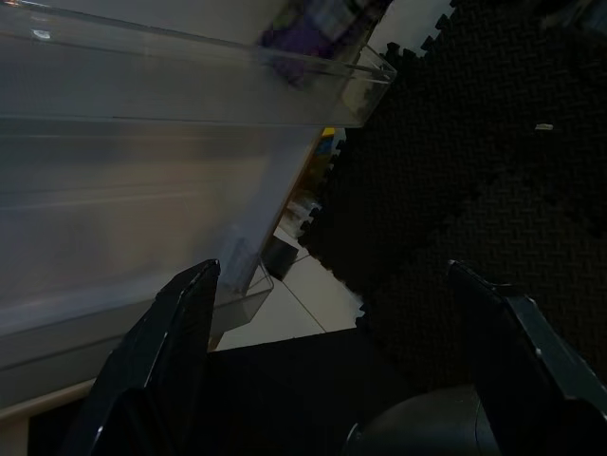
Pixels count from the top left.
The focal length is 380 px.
How far does the camera sit from point <544, 213> (cm)? Tell me briefly. Approximately 82.9cm.
Are the camera and point <541, 182> separated by more than 35cm? True or false? True
I need to know: is the dark foam mat at <475, 162> over 50cm from the camera? True or false? True
What depth does the camera see point <179, 330> at (cm)? Tell me briefly. 8.0cm.
What depth does the camera see point <565, 369> at (cm)? Tell me briefly. Depth: 7.1cm.
How far back from the lens is point <336, 343> (cm)? Answer in a sentence. It's 89.6cm away.
Could you check if point <366, 323> is closer to the camera than 200cm? True or false? True
